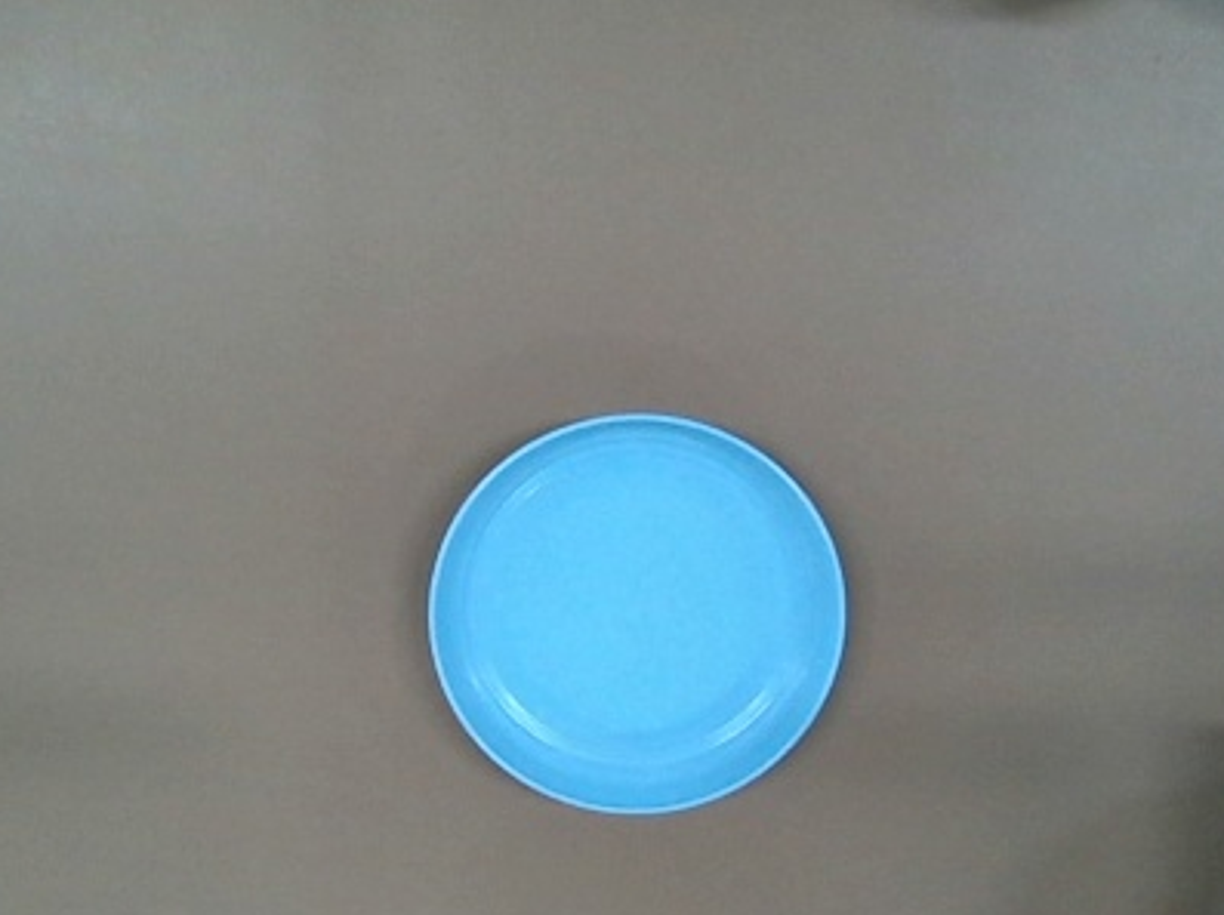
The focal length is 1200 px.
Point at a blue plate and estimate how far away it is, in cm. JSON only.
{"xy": [633, 577], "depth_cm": 58.3}
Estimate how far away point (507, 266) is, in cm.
56.1
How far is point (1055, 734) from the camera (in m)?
0.610
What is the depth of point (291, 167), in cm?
55.1
